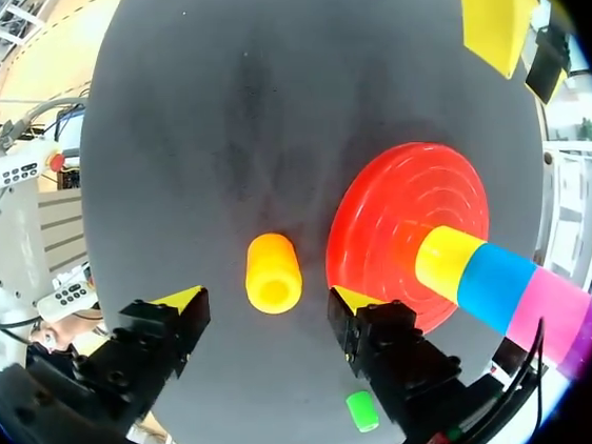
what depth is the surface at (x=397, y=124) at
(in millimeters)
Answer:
It's about 144 millimeters away.
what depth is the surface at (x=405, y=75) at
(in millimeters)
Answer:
It's about 136 millimeters away.
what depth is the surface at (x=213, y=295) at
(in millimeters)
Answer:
It's about 153 millimeters away.
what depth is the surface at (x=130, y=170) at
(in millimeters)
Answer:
It's about 128 millimeters away.
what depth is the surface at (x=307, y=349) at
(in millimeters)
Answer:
It's about 172 millimeters away.
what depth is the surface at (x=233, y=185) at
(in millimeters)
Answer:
It's about 140 millimeters away.
